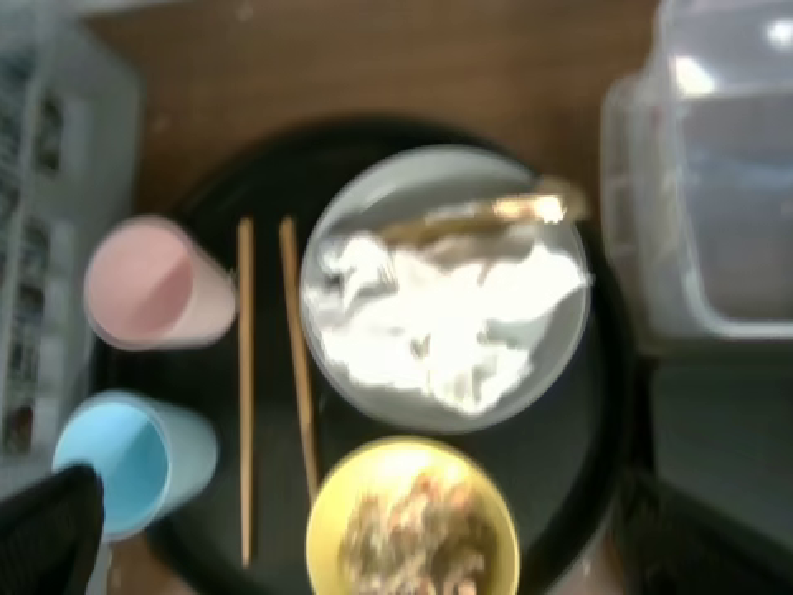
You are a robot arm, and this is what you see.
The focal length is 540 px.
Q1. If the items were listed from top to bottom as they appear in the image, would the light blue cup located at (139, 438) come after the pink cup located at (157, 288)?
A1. yes

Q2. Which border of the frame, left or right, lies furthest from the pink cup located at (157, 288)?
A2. right

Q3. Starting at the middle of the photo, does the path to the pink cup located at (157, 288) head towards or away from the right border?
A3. away from

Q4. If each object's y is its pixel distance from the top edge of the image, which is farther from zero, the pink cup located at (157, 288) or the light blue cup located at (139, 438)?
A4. the light blue cup

